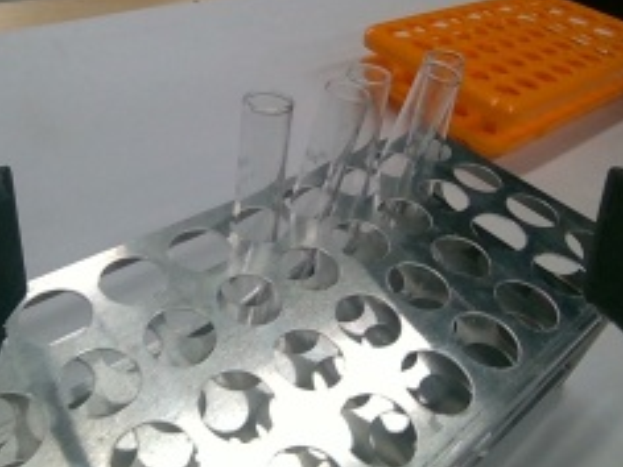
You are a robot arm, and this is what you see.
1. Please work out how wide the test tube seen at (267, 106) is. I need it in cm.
Approx. 1.4 cm
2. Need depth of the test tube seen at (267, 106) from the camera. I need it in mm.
Approx. 167 mm
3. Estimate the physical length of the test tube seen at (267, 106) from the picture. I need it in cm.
Approx. 4.6 cm
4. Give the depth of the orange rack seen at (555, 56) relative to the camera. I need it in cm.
Approx. 40.3 cm
